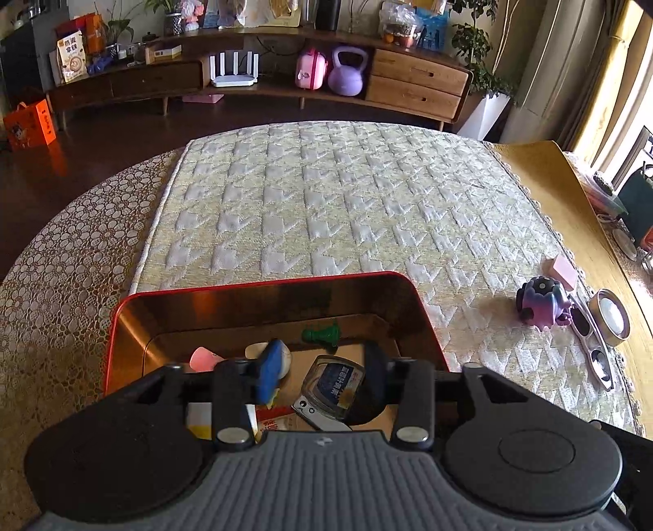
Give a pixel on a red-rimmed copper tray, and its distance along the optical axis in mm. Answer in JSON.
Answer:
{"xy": [261, 288], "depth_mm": 173}

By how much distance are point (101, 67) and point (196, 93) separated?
2.341 feet

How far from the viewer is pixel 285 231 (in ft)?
0.935

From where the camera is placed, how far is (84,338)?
0.635 feet

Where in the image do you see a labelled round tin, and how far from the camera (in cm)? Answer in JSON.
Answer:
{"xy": [338, 386], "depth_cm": 17.6}

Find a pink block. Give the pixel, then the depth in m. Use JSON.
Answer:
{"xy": [565, 268], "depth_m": 0.298}

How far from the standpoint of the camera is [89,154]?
1149 millimetres

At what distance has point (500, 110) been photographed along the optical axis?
52.96 inches

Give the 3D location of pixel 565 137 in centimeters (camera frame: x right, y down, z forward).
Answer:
(133.7, -74.4, 116.6)

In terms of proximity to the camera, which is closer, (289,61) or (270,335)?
(270,335)

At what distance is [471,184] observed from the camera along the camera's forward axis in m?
0.390

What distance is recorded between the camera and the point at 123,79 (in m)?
1.150

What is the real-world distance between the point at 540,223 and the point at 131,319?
496 mm

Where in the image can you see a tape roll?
[610, 319]

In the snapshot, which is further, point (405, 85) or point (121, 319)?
point (405, 85)

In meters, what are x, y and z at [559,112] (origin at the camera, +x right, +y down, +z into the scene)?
(1.314, -0.889, 1.142)

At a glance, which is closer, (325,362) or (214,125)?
(325,362)

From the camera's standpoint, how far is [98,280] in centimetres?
22.9

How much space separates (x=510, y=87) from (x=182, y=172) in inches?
71.50

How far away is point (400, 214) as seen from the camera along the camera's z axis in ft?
1.059

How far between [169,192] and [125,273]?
0.363ft
